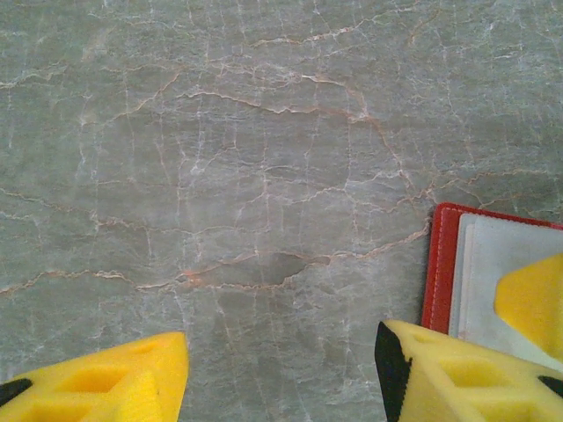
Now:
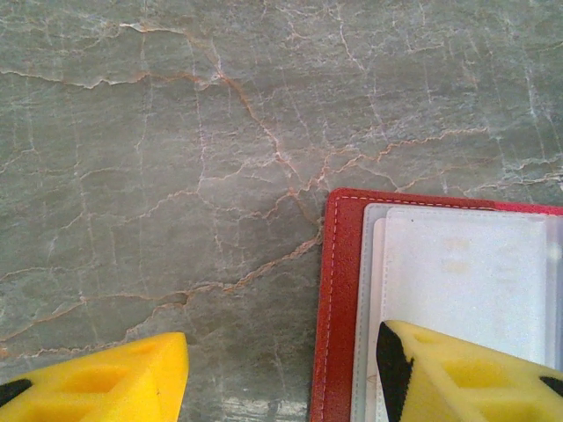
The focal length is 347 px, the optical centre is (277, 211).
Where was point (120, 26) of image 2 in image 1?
[301, 77]
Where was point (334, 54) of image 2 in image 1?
[443, 110]
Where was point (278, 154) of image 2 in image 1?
[401, 171]
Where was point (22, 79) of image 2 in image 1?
[233, 102]
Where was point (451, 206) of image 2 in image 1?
[519, 222]
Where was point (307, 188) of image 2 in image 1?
[419, 196]
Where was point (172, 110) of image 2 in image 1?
[332, 133]
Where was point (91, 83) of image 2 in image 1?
[279, 110]
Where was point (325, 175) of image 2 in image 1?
[432, 189]
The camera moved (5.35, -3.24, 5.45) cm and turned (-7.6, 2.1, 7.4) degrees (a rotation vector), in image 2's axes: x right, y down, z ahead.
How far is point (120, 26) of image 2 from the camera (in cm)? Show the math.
In image 1: (301, 77)
Lens distortion: small
Corrected for the turn = (301, 77) rotated by (7.6, -2.1, -7.4) degrees = (268, 20)
Shift in x = 268 − 120 = 148 px
Pixels from centre = 268 − 277 = -9 px
Depth = (focal length × move right − pixels from centre × move ahead) / shift = (347 × 5.35 − (-9) × 5.45) / 148 = (1856.45 − (-49.05)) / 148 = 1905.5 / 148 = 12.9 cm
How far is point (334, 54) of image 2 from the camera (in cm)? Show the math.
In image 1: (443, 110)
Lens distortion: small
Corrected for the turn = (443, 110) rotated by (7.6, -2.1, -7.4) degrees = (418, 39)
Shift in x = 418 − 334 = 84 px
Pixels from centre = 418 − 277 = 141 px
Depth = (focal length × move right − pixels from centre × move ahead) / shift = (347 × 5.35 − 141 × 5.45) / 84 = (1856.45 − 768.45) / 84 = 1088 / 84 = 13.0 cm
